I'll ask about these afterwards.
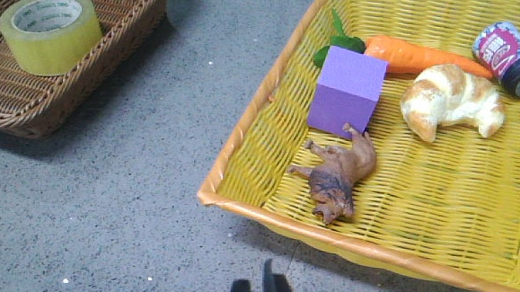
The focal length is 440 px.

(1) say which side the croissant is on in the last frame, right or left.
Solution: Right
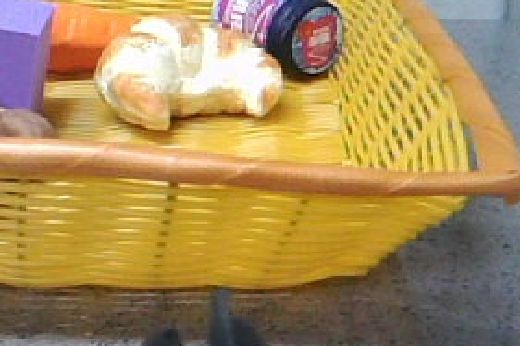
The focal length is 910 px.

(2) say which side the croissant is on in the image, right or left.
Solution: Left
